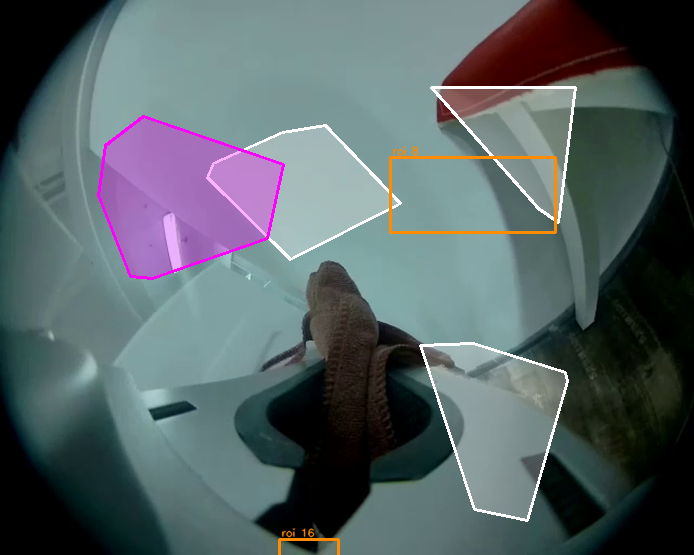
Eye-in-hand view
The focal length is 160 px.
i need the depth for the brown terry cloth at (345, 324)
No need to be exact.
0.09 meters

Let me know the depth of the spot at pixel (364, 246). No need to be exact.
0.26 meters

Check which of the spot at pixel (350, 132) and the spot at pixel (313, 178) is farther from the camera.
The spot at pixel (313, 178)

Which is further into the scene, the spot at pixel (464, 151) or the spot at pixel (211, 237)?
The spot at pixel (211, 237)

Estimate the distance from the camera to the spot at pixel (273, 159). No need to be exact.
0.20 meters

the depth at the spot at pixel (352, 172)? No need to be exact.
0.20 meters

